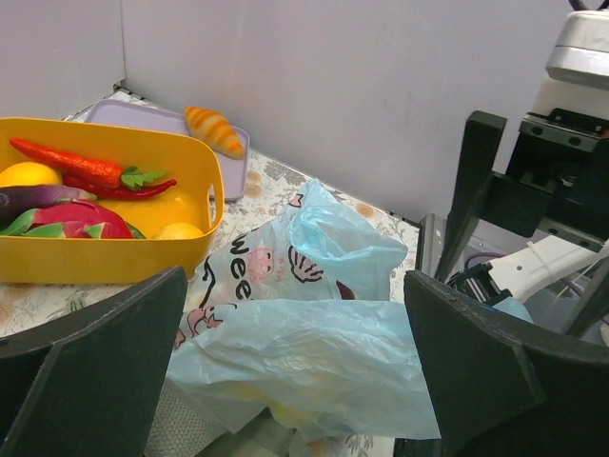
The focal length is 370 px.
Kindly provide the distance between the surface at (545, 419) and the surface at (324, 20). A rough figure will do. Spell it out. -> sixty-nine centimetres
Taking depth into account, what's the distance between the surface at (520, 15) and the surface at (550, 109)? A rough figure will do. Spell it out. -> forty-five centimetres
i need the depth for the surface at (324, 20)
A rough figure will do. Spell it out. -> sixty-three centimetres
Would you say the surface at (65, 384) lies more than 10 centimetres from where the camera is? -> no
